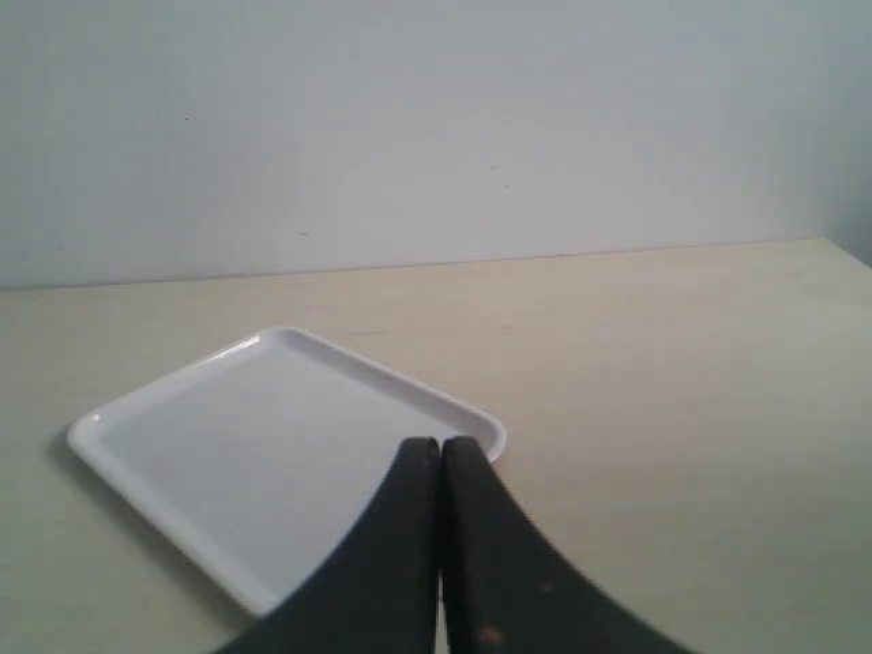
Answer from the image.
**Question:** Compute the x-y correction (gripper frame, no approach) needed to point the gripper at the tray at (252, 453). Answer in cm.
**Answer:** left by 12.0 cm / down by 17.9 cm

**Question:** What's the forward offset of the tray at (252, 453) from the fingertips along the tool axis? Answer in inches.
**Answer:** 11.3 in

